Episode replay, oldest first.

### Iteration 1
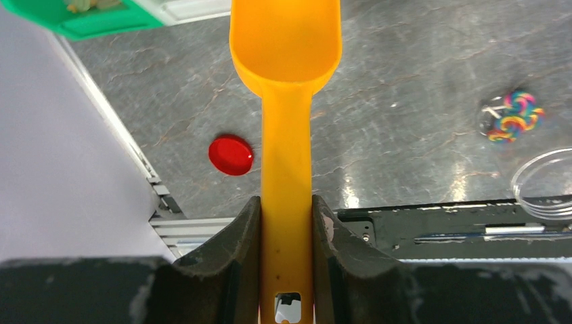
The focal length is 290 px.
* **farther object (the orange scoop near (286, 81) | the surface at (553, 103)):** The surface at (553, 103)
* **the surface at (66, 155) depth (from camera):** 42.9 cm
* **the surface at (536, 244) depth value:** 40.5 cm
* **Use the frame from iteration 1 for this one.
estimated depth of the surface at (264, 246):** 11.5 cm
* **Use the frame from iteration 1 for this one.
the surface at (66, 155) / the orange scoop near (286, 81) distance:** 44.3 cm

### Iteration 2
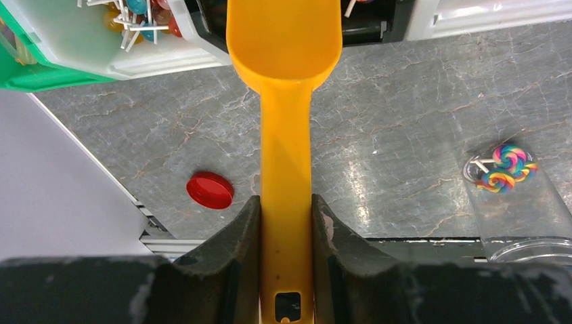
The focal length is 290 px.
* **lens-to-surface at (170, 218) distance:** 48.9 cm

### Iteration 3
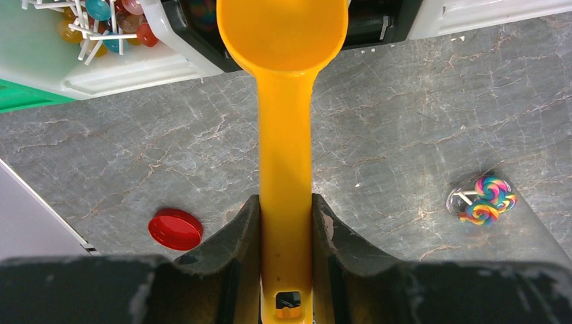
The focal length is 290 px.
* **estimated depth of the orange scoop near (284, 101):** 12.2 cm

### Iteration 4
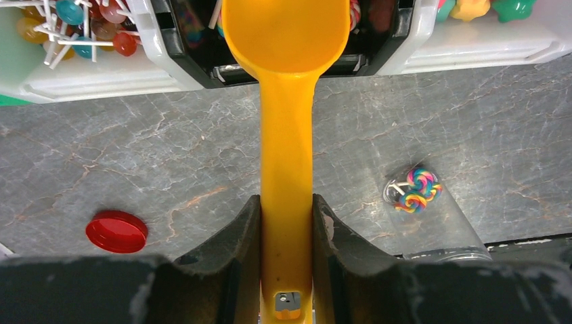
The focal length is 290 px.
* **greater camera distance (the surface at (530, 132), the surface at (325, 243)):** The surface at (530, 132)
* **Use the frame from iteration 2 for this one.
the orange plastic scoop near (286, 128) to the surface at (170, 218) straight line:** 42.7 cm
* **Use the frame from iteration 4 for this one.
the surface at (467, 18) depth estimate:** 18.7 cm
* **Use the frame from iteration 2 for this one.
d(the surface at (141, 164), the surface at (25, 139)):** 16.1 cm
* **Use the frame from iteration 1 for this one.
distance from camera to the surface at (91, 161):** 46.3 cm
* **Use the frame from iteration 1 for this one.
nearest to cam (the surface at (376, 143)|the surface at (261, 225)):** The surface at (261, 225)
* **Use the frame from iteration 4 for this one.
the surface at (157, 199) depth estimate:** 31.8 cm
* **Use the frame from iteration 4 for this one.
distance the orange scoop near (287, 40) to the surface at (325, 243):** 8.5 cm
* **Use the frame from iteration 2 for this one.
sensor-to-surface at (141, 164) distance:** 40.1 cm
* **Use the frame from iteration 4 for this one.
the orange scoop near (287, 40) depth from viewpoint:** 12.4 cm
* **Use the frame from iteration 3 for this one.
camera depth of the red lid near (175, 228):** 35.7 cm
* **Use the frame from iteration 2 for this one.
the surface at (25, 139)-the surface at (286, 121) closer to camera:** The surface at (286, 121)
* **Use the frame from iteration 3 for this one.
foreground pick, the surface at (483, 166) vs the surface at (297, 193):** The surface at (297, 193)
